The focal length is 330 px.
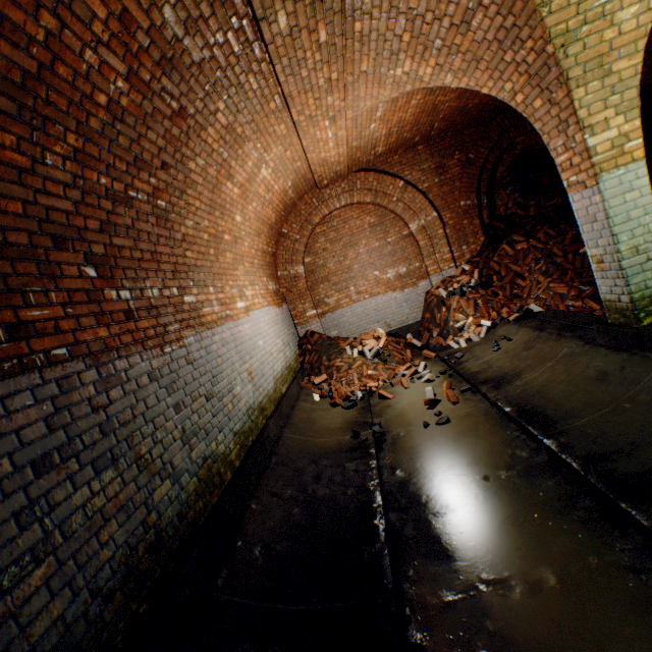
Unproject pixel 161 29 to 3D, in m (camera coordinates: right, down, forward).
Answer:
(-1.29, -2.34, 2.56)

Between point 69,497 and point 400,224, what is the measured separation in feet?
28.4

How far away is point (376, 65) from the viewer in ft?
13.9

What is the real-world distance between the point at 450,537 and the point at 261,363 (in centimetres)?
373

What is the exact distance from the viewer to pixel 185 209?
392cm

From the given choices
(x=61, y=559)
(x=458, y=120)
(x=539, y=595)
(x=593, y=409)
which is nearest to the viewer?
(x=61, y=559)

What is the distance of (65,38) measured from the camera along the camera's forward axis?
6.72 ft

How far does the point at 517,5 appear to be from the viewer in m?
2.89

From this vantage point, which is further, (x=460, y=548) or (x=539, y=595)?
(x=460, y=548)

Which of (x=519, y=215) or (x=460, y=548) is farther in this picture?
(x=519, y=215)

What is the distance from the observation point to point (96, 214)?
2.58m

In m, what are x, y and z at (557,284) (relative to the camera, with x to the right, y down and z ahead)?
(4.32, -0.77, 6.08)

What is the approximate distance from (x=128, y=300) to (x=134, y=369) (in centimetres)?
62

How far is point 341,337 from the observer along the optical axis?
921 centimetres

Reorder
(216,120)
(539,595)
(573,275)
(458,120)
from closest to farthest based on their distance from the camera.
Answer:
(539,595)
(216,120)
(573,275)
(458,120)

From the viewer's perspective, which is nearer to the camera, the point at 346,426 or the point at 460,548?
the point at 460,548

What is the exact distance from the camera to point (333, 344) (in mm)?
8273

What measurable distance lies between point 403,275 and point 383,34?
19.2ft

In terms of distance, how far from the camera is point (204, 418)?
337 cm

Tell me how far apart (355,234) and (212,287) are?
541 centimetres

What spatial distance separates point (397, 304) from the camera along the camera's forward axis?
29.9ft

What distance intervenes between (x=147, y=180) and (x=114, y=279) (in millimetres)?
1119

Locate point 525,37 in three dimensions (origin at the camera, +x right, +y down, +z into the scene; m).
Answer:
(1.89, -2.74, 3.09)
